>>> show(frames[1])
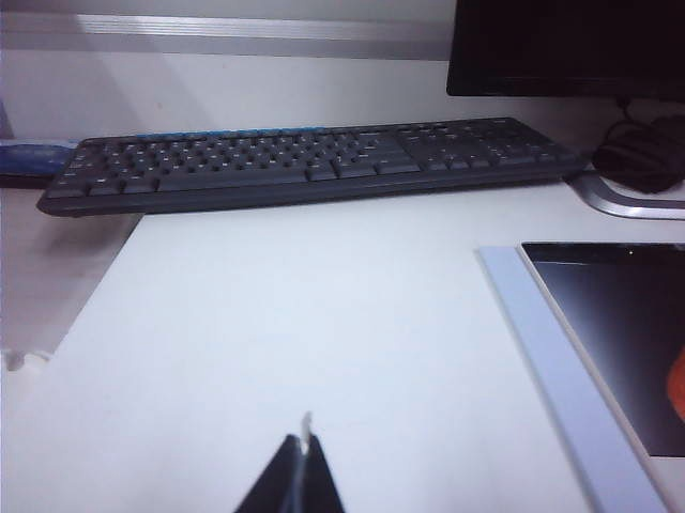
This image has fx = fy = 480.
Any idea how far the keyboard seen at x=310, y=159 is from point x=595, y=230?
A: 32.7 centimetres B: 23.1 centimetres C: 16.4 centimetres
B: 23.1 centimetres
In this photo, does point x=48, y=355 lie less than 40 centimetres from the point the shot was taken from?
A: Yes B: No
A: Yes
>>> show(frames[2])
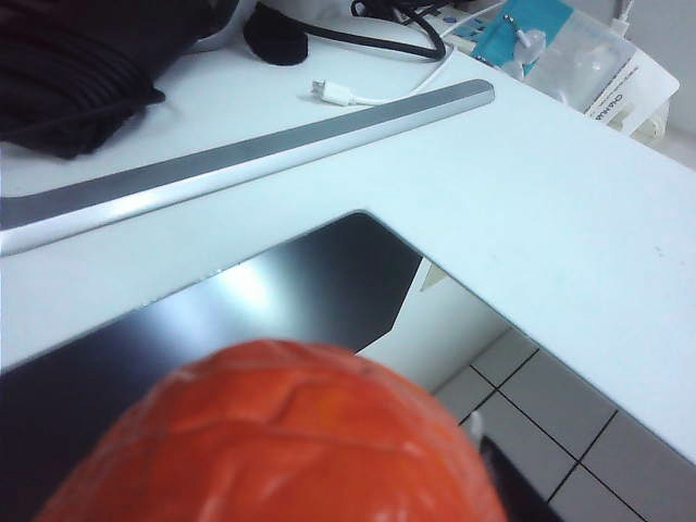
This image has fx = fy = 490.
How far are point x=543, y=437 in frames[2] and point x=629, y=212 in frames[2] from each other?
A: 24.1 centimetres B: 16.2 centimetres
B: 16.2 centimetres
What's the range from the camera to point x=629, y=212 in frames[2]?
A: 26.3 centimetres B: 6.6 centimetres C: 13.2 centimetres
A: 26.3 centimetres
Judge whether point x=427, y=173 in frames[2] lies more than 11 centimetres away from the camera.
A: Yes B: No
A: Yes
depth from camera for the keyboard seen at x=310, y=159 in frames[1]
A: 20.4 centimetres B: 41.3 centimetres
B: 41.3 centimetres
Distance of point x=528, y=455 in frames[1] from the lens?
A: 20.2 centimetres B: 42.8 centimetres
A: 20.2 centimetres
